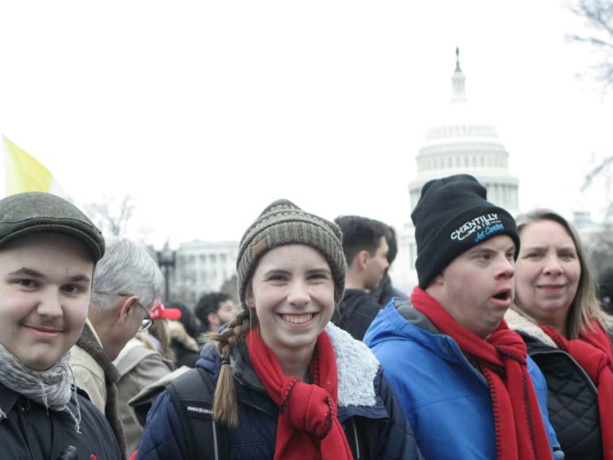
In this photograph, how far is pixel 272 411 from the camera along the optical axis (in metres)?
3.02

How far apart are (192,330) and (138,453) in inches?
214

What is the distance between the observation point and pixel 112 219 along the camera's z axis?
41.8m

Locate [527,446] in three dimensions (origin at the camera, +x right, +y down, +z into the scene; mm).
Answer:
(925, 907, 3482)

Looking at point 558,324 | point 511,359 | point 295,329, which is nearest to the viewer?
point 295,329

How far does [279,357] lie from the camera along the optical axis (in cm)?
315

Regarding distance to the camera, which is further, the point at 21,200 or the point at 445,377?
the point at 445,377

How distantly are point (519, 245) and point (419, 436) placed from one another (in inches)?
41.4

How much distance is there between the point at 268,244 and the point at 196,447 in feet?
2.58

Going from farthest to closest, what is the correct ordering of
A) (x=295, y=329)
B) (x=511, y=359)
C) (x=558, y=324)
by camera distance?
1. (x=558, y=324)
2. (x=511, y=359)
3. (x=295, y=329)

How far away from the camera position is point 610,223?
38.4 metres

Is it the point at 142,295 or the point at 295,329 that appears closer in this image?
the point at 295,329

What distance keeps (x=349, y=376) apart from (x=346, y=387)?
0.18 feet

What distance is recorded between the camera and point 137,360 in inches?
192

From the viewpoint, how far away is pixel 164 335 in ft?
22.6

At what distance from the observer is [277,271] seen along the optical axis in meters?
3.12

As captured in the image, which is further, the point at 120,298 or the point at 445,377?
the point at 120,298

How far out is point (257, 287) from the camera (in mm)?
3163

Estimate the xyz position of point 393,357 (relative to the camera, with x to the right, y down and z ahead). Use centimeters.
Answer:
(38, 56, 364)

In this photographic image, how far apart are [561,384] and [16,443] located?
2.74m

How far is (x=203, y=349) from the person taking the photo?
10.7 feet

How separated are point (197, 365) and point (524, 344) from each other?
1.56 meters

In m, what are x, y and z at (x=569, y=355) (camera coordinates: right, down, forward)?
(1.34, 0.64, 4.25)
